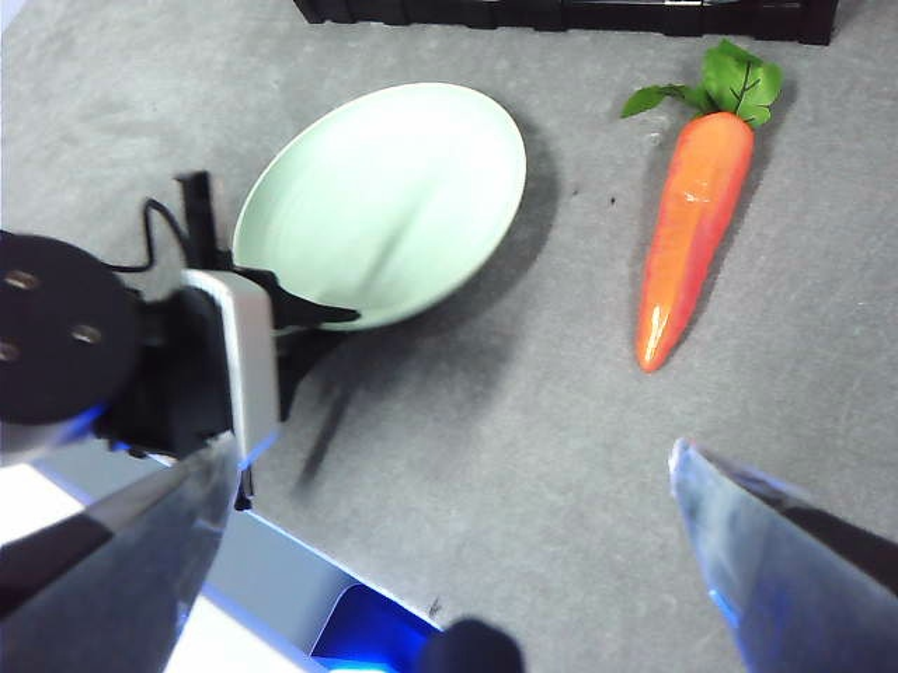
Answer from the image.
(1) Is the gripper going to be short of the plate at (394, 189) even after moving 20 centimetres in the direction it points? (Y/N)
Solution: Y
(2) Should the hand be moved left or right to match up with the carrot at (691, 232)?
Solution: Hmm, right.
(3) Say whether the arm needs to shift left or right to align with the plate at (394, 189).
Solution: From what I can see, left.
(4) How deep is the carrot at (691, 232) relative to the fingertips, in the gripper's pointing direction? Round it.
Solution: 20 centimetres forward.
